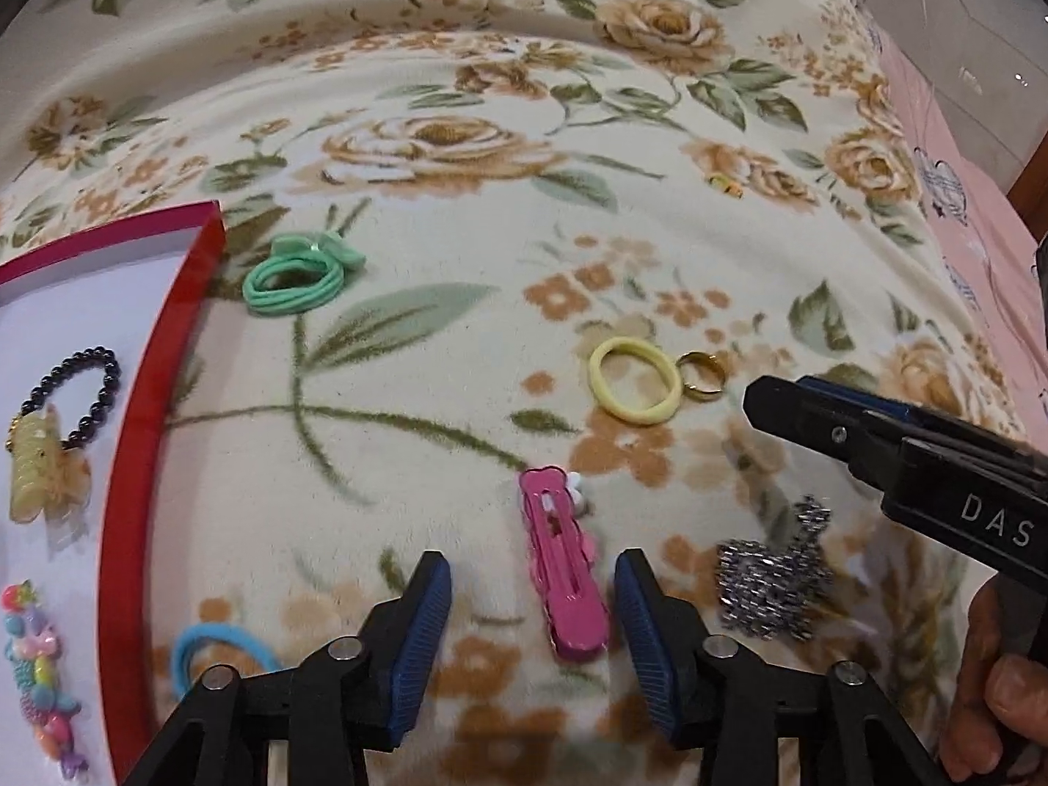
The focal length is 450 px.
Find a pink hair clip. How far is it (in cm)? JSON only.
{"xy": [563, 591], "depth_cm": 11.7}
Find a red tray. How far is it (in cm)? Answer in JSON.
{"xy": [160, 415], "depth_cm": 12.3}
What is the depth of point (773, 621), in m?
0.13
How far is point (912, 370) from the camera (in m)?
0.23
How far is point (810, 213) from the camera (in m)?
0.30
